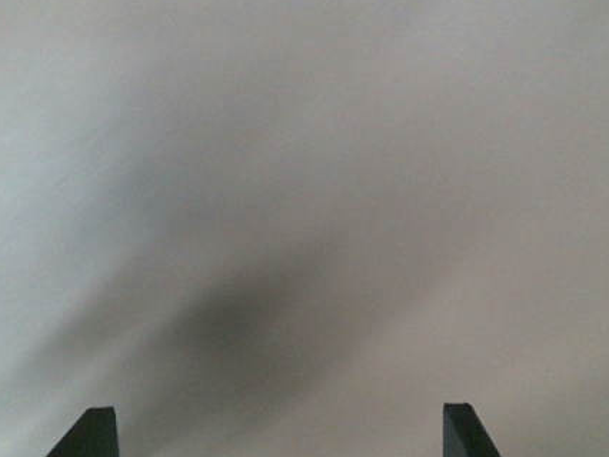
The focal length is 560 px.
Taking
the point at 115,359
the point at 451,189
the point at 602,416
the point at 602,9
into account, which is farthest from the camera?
the point at 602,416

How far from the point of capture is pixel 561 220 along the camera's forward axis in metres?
0.349

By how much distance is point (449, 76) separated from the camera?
0.302m

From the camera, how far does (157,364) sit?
396 mm

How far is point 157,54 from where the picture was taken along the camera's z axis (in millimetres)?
291

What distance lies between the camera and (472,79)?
303 mm

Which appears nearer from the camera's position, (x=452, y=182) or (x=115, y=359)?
(x=452, y=182)

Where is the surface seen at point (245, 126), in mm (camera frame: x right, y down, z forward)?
(-33, -58, 313)

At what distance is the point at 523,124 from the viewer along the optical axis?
0.318m

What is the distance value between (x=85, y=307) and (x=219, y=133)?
15.4 centimetres

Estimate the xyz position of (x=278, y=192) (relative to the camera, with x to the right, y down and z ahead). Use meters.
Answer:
(-0.016, -0.022, 0.333)

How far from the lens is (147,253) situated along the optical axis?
1.153 ft

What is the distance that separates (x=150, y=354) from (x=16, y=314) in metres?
0.091

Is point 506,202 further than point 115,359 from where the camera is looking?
No

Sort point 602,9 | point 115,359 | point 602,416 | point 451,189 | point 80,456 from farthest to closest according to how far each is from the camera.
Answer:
point 602,416 → point 115,359 → point 451,189 → point 602,9 → point 80,456

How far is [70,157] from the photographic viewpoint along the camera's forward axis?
0.318 metres

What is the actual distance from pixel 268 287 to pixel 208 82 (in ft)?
0.458

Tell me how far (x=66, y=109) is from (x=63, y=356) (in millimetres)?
180

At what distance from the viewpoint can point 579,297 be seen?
14.98 inches

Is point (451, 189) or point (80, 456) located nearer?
point (80, 456)

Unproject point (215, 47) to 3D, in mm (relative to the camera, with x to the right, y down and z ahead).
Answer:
(-47, -96, 290)

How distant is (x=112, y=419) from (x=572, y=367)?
0.365m

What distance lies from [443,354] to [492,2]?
242 millimetres
